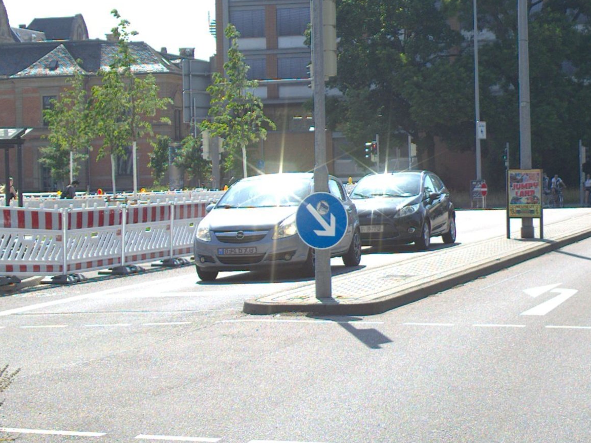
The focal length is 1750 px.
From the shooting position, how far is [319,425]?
10393mm

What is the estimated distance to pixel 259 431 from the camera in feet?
33.6

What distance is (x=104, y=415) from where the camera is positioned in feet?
36.0

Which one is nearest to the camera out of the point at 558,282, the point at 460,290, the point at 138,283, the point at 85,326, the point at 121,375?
the point at 121,375

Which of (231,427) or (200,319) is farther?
(200,319)

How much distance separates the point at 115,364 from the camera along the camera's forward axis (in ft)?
44.9

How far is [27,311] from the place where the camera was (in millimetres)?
20202

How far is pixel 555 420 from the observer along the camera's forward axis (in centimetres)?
1053

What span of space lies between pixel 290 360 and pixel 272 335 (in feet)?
6.04

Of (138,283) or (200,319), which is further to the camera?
(138,283)

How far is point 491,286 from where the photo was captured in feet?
71.0

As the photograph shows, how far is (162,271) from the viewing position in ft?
89.9

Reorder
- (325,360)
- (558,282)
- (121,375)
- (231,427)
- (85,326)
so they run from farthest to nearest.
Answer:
(558,282) → (85,326) → (325,360) → (121,375) → (231,427)

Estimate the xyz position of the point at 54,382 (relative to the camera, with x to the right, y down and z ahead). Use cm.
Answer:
(-171, 114, 1249)

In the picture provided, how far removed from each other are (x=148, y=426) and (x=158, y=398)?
1309mm

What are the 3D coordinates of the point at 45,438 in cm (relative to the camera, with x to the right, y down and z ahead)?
(-140, 121, 985)

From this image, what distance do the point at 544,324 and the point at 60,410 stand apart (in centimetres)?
678

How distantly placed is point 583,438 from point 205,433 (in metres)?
2.15

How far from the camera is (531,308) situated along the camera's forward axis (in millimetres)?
18520

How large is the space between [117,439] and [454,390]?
2.93m

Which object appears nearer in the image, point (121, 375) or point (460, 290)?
point (121, 375)

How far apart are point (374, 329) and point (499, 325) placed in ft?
4.21

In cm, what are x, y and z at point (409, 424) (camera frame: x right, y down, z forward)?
(69, 121, 1052)
